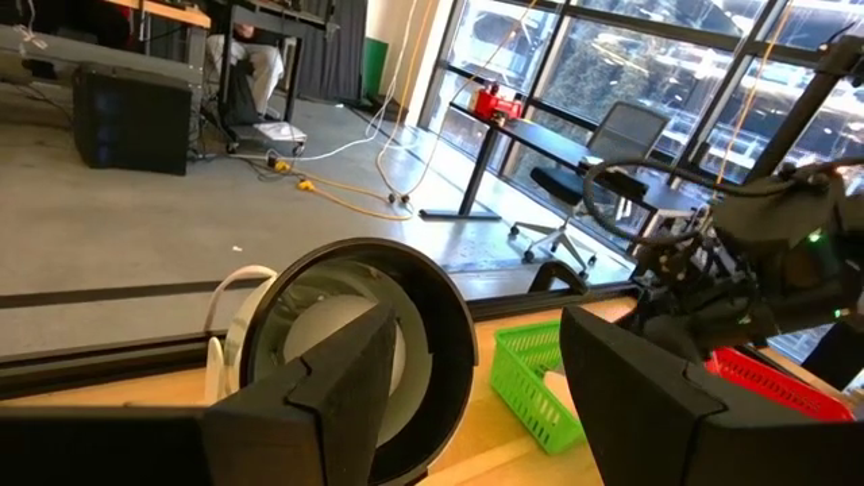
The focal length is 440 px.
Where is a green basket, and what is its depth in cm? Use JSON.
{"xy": [527, 344], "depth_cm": 45.0}
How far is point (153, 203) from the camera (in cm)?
209.2
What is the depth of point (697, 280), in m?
0.356
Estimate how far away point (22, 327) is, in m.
1.274
